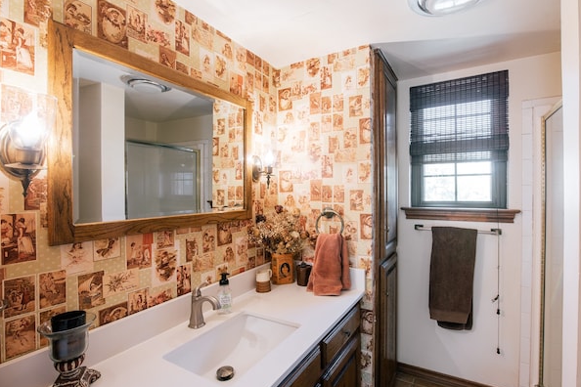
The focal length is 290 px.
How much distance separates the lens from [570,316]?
0.78 metres

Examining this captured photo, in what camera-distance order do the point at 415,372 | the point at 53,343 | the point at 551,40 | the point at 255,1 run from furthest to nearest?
the point at 415,372
the point at 551,40
the point at 255,1
the point at 53,343

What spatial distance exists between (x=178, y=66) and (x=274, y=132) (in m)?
0.80

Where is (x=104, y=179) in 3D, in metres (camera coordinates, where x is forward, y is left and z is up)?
(1.08, 0.69, 0.05)

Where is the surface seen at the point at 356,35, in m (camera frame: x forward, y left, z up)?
(1.62, -0.38, 0.90)

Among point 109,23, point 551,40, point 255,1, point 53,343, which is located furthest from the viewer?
point 551,40

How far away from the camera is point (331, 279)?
1693 mm

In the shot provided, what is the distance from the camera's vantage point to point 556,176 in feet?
5.26

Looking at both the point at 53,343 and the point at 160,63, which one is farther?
the point at 160,63

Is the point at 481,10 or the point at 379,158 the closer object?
the point at 481,10

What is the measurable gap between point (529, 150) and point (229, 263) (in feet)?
6.80

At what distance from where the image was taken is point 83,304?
103 centimetres

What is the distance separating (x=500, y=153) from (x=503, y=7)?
38.8 inches

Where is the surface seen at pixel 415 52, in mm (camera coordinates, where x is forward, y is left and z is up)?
(1835, -804, 910)

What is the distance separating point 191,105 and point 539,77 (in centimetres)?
220

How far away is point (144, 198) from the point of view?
121cm

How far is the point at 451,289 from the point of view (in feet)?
6.79

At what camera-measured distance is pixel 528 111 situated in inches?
74.8

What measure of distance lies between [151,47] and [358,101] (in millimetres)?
1133

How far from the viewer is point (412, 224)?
2265mm

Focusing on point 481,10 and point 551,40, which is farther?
point 551,40

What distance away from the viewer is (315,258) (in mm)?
1740

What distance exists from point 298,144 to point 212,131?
0.62 meters
